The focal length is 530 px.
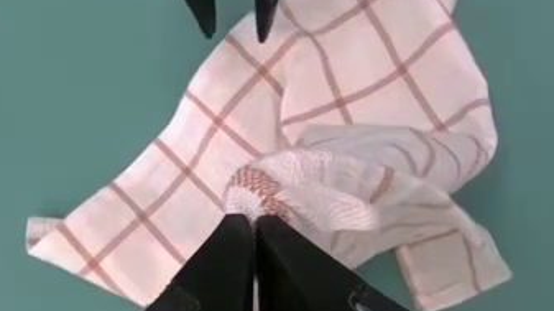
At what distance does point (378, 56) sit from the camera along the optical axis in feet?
1.385

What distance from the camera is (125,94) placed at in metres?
0.480

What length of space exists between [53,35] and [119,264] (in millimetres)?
238

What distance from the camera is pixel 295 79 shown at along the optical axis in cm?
43.1

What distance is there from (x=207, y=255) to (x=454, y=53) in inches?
15.03

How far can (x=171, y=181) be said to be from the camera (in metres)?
0.446

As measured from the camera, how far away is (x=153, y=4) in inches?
19.35

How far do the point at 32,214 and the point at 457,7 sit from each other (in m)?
0.410

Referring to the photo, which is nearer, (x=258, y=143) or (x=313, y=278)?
(x=313, y=278)

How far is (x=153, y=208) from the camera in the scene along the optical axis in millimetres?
445

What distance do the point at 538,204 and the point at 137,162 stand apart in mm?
314

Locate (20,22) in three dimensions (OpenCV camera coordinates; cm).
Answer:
(-26.2, -13.6, 51.1)

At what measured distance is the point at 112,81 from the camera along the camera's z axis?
1.591 feet

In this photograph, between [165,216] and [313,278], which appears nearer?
[313,278]

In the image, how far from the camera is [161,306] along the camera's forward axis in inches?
2.63

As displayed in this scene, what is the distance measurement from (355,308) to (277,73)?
37.7cm

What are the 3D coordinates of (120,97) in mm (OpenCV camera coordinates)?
(-146, -54, 481)

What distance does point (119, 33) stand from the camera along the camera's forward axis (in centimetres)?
49.3

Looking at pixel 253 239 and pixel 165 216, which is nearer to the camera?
pixel 253 239

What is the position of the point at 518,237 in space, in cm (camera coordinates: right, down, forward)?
(17.3, 6.0, 41.2)

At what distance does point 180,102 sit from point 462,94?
0.230 metres
